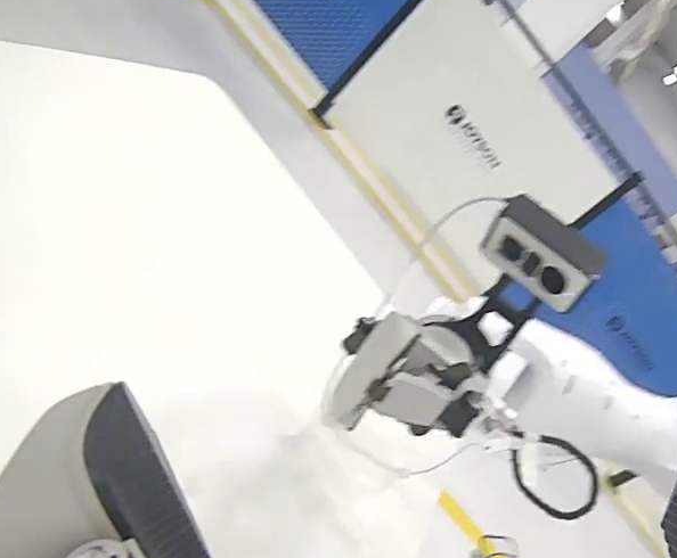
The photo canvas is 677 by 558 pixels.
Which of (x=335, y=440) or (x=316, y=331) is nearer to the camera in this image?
(x=335, y=440)

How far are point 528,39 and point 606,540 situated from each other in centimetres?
280.2

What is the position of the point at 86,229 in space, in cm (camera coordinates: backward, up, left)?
(-46.7, 3.5, 19.2)

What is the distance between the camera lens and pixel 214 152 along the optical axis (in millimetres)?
711

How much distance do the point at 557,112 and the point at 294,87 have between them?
61.54 inches

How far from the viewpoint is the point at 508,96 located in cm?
308.2

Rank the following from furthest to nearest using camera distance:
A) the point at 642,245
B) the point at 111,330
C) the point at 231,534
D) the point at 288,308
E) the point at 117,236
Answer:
the point at 642,245
the point at 288,308
the point at 117,236
the point at 111,330
the point at 231,534

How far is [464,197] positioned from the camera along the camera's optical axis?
329.7 centimetres

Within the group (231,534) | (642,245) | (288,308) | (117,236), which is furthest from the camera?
(642,245)

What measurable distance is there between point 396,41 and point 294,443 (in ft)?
10.624

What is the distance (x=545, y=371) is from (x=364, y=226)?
2706mm

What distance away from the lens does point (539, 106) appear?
9.915ft

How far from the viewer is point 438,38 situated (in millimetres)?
3227

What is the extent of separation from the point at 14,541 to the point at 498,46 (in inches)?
132.46

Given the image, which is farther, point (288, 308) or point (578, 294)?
point (288, 308)

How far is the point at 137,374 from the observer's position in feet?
1.326

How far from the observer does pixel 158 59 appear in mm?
2516

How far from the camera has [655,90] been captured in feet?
18.439

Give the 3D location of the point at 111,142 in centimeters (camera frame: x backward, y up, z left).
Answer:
(-57.0, 12.0, 20.5)

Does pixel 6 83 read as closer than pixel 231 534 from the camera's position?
No

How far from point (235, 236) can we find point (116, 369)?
0.253m

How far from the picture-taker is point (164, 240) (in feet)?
1.741

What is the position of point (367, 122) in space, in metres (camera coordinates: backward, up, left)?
(-3.505, 0.910, -0.185)
